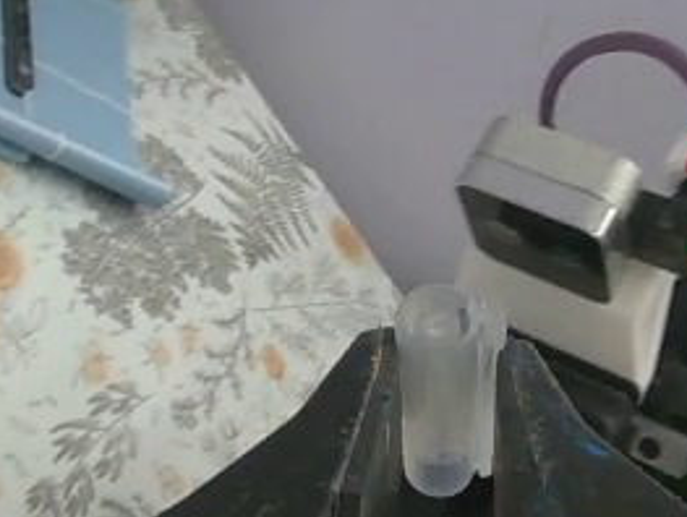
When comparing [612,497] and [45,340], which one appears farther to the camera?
[45,340]

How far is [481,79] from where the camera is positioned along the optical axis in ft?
2.49

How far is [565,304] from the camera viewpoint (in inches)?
10.50

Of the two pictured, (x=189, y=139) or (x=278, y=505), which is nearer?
(x=278, y=505)

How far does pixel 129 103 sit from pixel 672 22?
375mm

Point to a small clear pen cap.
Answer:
(445,382)

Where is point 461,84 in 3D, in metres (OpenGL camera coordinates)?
(0.089, 0.131, -0.764)

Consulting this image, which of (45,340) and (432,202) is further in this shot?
(432,202)

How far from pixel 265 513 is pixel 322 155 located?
29.02 inches

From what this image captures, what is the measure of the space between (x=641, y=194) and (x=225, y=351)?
36.9 centimetres

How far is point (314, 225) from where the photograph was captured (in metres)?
0.73

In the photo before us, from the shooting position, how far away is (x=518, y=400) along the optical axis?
11.3cm

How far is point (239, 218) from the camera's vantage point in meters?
0.66

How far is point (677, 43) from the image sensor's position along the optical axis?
705 mm

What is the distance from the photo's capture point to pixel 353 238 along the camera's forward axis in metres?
0.77

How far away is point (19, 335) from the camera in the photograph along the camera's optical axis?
1.522 ft

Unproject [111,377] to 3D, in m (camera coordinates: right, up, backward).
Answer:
(-0.108, -0.055, -0.496)

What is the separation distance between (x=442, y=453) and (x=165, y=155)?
491mm
